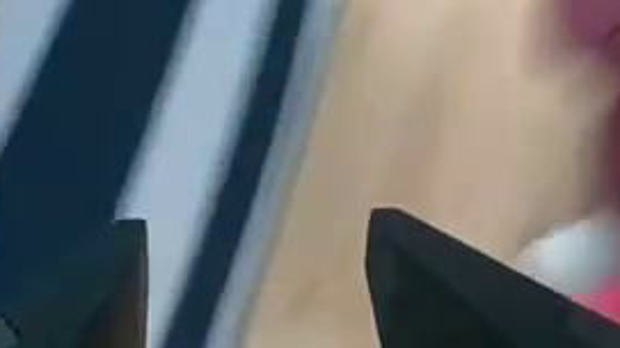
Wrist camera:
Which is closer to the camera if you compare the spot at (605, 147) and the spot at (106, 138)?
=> The spot at (106, 138)
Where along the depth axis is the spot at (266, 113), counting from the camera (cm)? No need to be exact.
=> Approximately 31 cm
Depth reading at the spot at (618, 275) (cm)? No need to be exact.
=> Approximately 30 cm
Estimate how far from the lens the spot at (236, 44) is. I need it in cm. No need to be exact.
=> Approximately 26 cm
